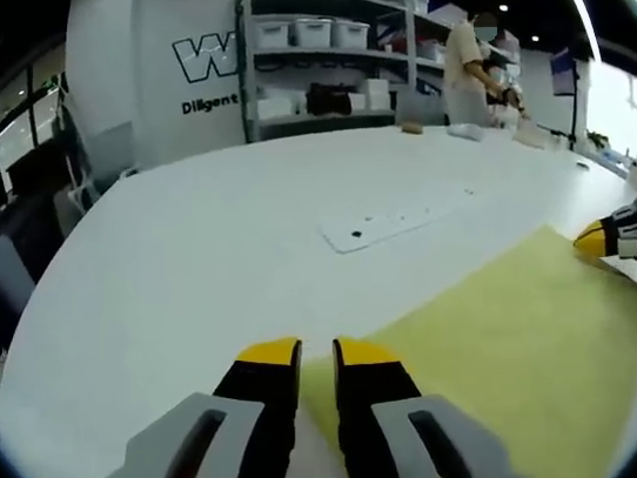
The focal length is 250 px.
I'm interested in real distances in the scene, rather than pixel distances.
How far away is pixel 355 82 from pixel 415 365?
9.231 feet

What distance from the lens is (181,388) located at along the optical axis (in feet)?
0.411

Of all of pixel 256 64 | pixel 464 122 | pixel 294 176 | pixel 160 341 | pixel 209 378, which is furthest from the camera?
pixel 256 64

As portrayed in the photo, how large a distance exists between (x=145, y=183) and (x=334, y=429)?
2.094 feet

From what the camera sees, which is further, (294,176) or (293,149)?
(293,149)

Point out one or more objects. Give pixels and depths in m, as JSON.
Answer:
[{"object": "person", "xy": [473, 71], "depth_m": 0.942}, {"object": "white bench", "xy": [196, 264], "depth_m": 0.235}, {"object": "flat white strip", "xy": [396, 223], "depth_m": 0.279}, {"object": "garment", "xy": [502, 347], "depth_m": 0.126}]

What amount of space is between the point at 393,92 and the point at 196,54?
196.1 cm

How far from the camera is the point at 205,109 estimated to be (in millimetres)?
1861

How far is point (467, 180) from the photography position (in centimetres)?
39.1

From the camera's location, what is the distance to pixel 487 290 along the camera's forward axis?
174 mm

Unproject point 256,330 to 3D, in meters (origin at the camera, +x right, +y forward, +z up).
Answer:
(-0.045, 0.169, -0.067)

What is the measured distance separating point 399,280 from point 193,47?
245.1 cm

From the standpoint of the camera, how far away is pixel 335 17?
1800 mm

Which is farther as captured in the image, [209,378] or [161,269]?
[161,269]

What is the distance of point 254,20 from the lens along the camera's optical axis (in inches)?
61.17

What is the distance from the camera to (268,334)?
16.7 cm

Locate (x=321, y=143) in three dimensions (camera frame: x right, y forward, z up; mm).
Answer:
(8, 640, 257)

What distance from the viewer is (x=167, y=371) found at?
13.4cm
